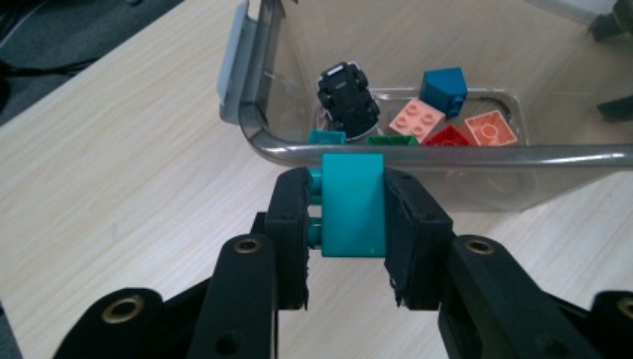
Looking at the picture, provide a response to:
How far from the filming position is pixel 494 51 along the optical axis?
33.2 centimetres

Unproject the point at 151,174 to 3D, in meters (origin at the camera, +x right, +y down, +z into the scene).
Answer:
(-0.164, -0.005, 0.323)

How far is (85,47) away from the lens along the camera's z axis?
53.83 inches

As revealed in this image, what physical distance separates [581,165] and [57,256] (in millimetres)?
401

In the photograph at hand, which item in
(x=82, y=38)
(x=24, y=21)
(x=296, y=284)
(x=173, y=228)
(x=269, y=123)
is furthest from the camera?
(x=24, y=21)

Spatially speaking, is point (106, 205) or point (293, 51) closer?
point (293, 51)

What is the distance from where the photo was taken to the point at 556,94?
30.4cm

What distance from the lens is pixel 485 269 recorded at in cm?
6.2

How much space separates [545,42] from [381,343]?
33.6 cm

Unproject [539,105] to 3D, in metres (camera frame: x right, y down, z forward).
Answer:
(0.211, -0.069, 0.301)

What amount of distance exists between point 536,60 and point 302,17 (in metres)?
0.244

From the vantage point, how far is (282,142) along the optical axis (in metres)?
0.167

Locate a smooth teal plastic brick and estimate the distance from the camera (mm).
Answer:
[354,204], 97 mm

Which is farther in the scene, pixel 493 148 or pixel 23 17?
pixel 23 17

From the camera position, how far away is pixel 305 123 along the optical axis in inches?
11.53

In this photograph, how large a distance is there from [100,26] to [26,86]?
390 mm

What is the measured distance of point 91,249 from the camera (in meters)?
0.298

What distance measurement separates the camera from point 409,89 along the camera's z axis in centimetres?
31.9
